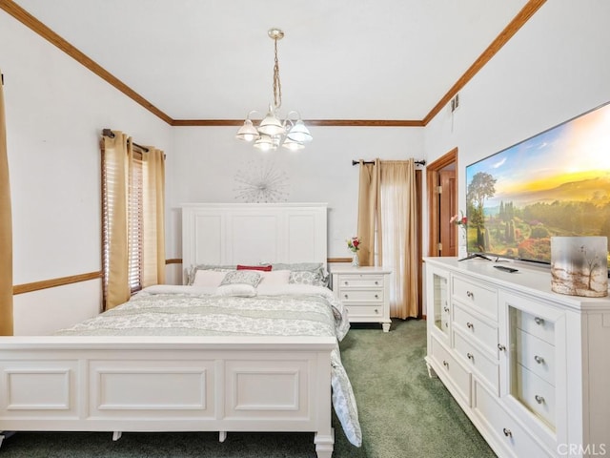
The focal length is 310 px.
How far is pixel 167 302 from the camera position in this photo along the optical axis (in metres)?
2.69

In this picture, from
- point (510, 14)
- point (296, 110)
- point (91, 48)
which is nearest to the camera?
point (510, 14)

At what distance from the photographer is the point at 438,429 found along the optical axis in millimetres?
1930

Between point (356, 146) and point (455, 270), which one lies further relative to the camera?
point (356, 146)

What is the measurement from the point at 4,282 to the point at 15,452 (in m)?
0.95

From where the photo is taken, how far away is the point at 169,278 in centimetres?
409

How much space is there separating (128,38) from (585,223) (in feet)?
10.5

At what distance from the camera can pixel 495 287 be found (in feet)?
5.43

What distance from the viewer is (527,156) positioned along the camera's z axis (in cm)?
185

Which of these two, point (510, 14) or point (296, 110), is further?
point (296, 110)

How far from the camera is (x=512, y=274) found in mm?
1744

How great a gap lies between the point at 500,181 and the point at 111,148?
10.8 ft

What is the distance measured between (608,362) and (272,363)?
1.39 metres

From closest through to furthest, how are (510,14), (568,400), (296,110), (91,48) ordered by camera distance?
1. (568,400)
2. (510,14)
3. (91,48)
4. (296,110)

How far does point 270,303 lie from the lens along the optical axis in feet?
8.73

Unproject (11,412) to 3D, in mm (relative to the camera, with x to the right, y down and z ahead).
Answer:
(-1568, 982, 1640)

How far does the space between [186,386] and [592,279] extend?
1.91 meters

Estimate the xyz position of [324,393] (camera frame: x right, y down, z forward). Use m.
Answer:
(0.10, 0.86, 1.61)

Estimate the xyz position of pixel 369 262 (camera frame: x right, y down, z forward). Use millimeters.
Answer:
(866, 455, 4125)

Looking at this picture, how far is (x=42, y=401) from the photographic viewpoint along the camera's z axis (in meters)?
1.64

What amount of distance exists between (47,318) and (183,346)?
4.85ft

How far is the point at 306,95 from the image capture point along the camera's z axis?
3.35 m

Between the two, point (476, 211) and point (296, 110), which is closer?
point (476, 211)
